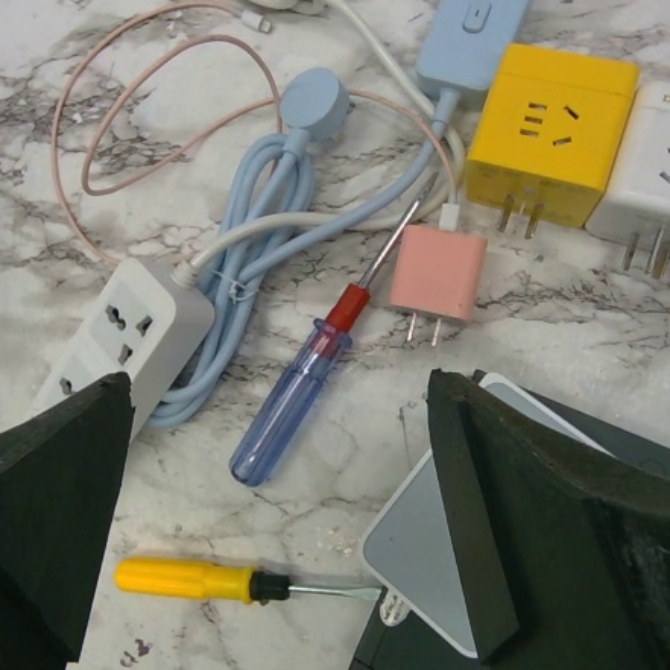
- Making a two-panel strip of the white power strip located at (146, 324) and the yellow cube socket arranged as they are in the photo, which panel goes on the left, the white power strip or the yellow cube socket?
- The white power strip
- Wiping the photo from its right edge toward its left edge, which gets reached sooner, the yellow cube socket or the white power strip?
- The yellow cube socket
